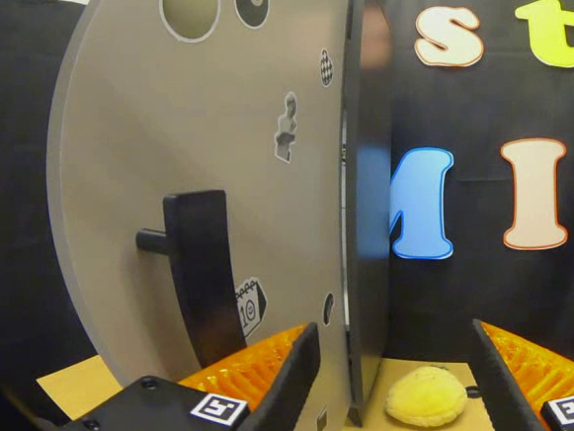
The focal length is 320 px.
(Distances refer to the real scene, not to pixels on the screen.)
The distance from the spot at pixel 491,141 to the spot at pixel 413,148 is 19cm.
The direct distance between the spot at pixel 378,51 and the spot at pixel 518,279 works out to 68cm.
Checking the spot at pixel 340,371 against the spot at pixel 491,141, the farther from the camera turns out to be the spot at pixel 491,141.
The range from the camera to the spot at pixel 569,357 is 56cm.
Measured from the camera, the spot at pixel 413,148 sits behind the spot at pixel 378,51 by 24cm.
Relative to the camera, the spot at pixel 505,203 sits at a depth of 63cm.
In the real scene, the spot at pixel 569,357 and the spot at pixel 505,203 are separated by 56cm, point to point.
